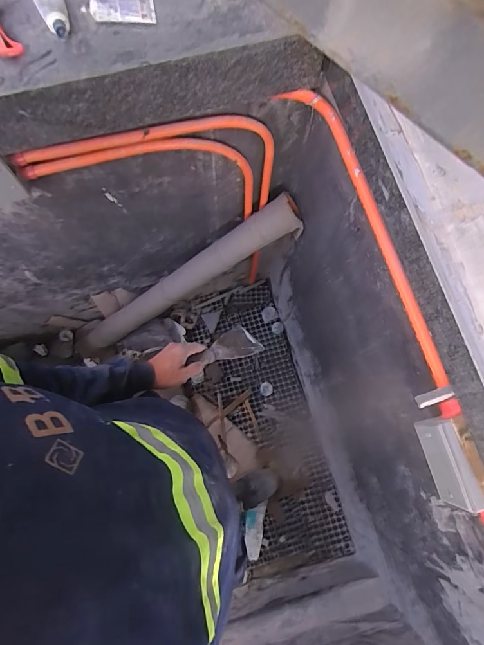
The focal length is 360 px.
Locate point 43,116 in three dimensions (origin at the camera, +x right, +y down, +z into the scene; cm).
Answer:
(-30.7, -31.6, 55.9)

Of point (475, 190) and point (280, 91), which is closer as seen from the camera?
point (475, 190)

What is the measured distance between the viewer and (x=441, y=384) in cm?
51.4

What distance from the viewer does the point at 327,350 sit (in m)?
1.109

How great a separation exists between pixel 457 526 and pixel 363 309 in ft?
1.394

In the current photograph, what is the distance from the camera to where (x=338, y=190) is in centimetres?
77.6

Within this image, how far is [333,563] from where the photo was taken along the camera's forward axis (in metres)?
1.326

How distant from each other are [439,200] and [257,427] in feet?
3.804

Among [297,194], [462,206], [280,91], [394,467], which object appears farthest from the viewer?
[297,194]

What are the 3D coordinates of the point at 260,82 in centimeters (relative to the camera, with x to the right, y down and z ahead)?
(3.2, -42.8, 66.4)

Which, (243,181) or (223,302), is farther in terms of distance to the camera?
(223,302)

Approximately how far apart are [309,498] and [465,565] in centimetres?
85.2

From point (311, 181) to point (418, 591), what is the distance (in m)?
1.037

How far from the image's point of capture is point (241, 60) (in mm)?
611

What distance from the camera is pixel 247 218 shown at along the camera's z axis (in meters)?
1.066

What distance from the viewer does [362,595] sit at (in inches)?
43.21

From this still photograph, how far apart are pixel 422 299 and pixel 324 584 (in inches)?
45.09

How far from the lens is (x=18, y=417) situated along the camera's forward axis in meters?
0.246

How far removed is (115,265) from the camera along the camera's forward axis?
1.207 m

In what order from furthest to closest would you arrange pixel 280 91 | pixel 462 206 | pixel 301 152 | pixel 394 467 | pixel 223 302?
pixel 223 302
pixel 301 152
pixel 394 467
pixel 280 91
pixel 462 206

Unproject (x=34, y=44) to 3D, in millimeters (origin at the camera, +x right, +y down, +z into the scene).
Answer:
(-296, -394, 520)

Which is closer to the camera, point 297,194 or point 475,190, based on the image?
point 475,190

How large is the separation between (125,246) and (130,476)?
0.917 meters
